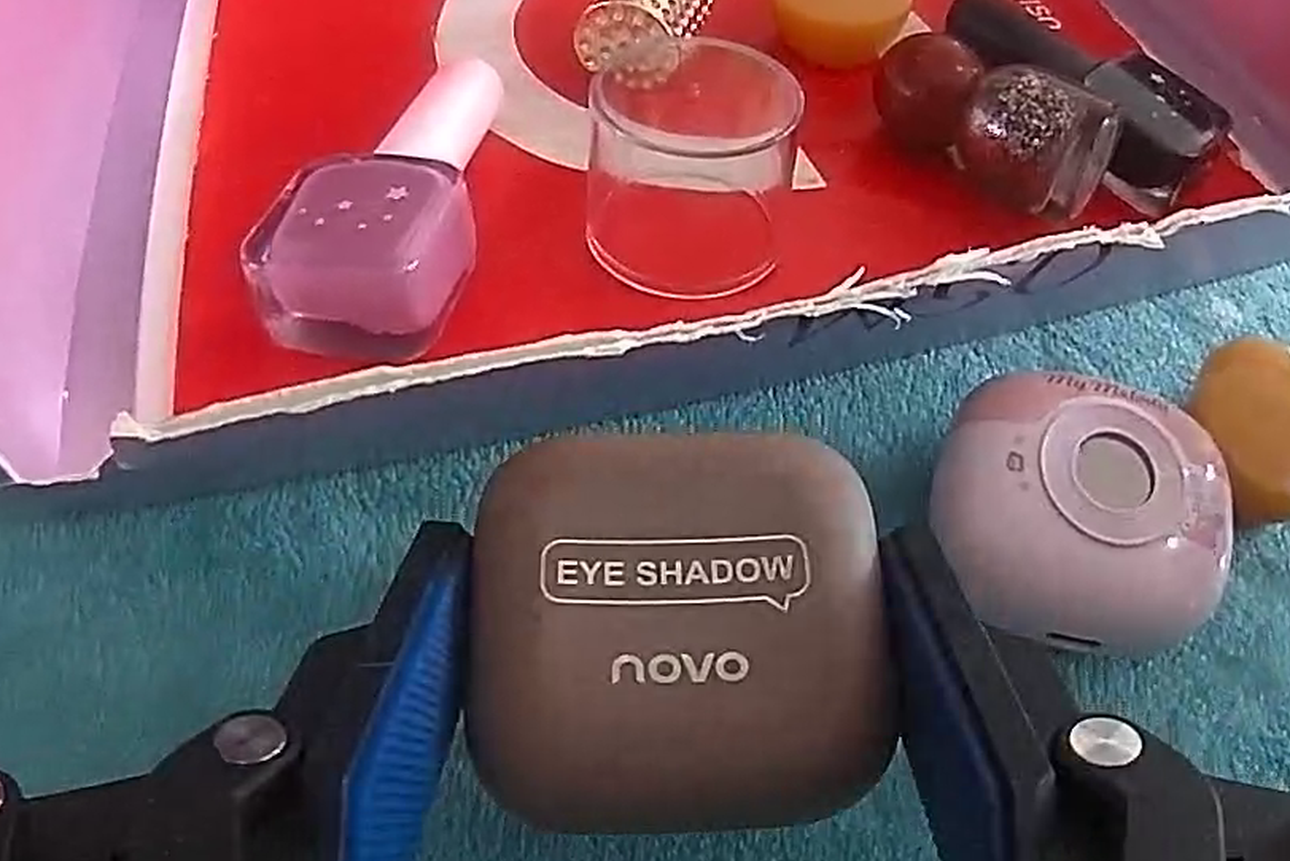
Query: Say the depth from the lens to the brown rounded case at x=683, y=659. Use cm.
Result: 9.9
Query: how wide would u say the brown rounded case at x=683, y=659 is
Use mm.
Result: 45
